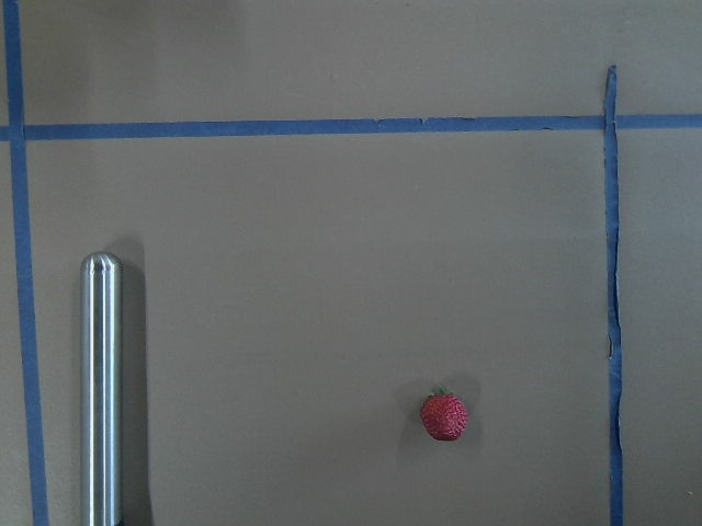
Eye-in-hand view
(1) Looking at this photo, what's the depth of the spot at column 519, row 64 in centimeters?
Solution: 35.2
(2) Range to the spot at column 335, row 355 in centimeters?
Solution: 34.8
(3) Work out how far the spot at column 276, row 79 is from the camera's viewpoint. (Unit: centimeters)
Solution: 33.9
